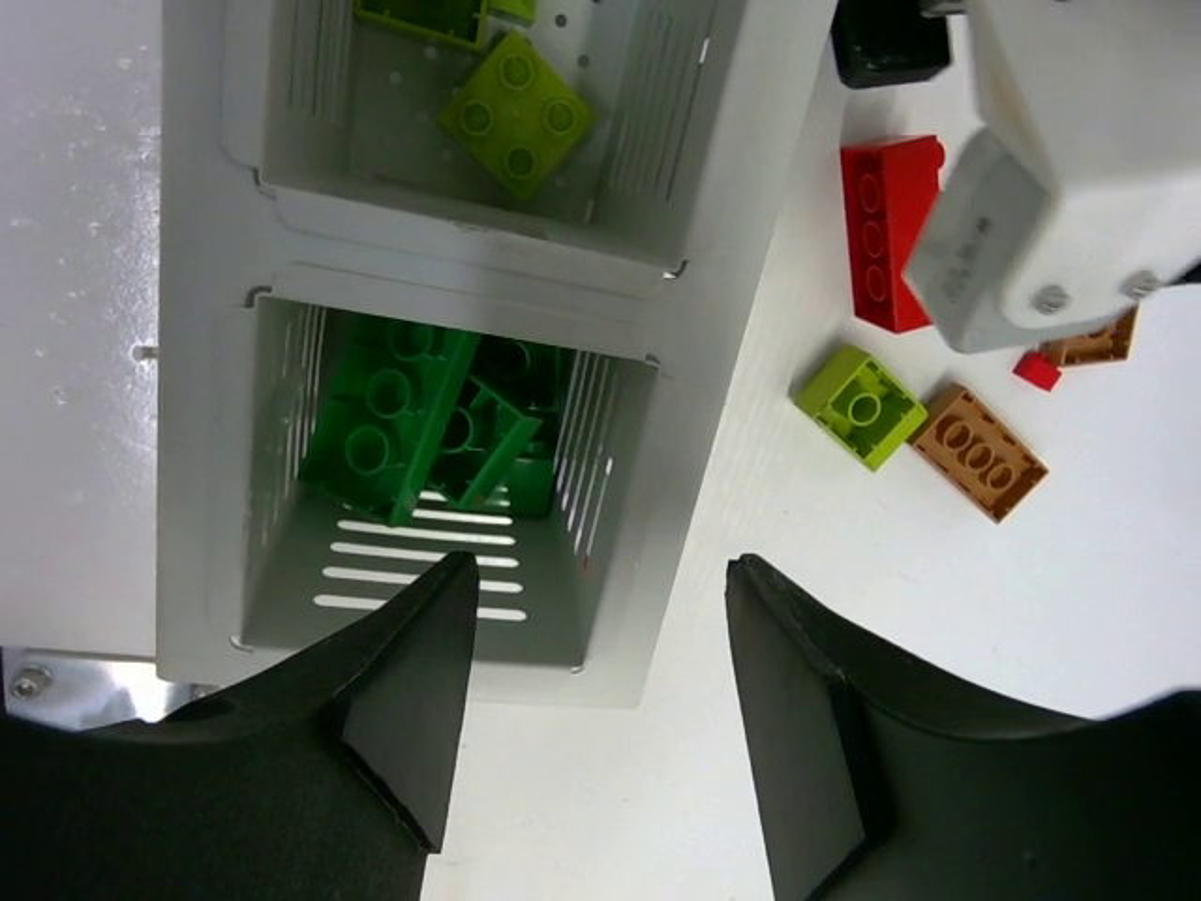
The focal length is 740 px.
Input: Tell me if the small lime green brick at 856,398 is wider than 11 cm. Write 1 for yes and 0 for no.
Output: 0
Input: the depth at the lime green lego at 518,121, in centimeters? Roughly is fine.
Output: 20 cm
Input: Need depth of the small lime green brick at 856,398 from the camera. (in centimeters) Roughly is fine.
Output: 28 cm
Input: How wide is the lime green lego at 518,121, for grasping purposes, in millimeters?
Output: 32 mm
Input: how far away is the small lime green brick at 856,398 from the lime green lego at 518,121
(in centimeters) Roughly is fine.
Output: 16 cm
